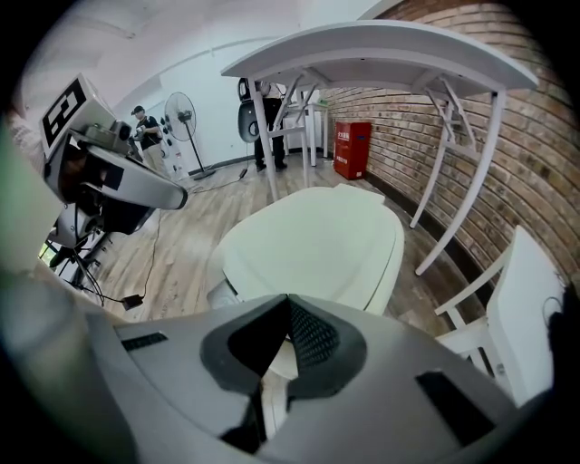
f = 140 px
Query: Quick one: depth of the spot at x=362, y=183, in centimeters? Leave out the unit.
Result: 116.2
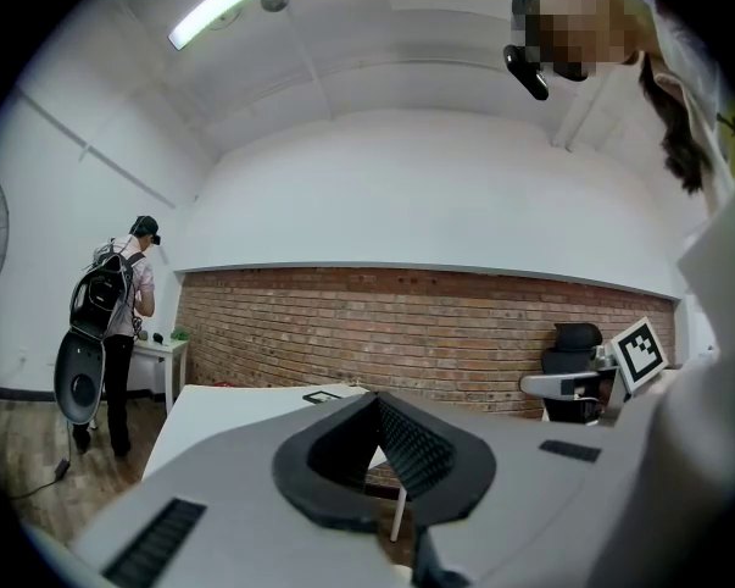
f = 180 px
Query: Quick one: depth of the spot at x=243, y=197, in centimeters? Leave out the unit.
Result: 140.9
